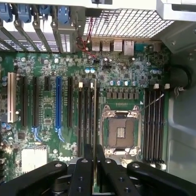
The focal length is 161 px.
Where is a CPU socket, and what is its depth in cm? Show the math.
Location: (121, 130)
Endpoints: (119, 154), (120, 110)
Span in the image = sqrt((120 - 119)**2 + (154 - 110)**2) = 44 px
Real span ~ 8.2 cm
Depth = focal length * real span / span in the image = 161 * 8.2 / 44 = 30.0 cm
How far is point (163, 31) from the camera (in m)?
0.227
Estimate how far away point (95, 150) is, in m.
0.135
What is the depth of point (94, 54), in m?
0.292
